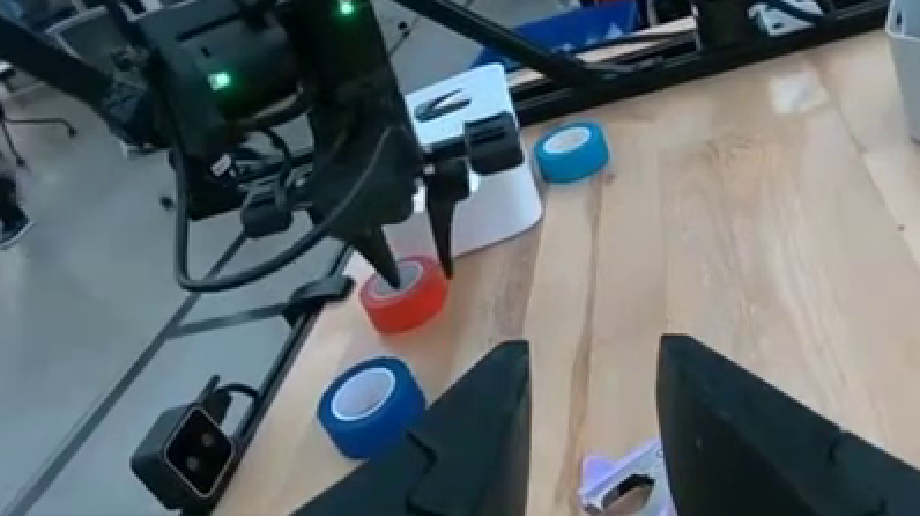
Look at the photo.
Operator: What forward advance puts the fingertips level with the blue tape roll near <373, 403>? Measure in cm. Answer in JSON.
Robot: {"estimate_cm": 28.1}
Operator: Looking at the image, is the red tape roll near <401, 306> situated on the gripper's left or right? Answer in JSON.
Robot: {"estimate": "left"}
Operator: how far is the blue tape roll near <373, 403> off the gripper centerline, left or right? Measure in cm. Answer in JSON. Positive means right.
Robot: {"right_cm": -9.7}
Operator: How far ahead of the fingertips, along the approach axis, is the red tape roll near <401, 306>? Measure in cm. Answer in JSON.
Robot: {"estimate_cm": 37.9}
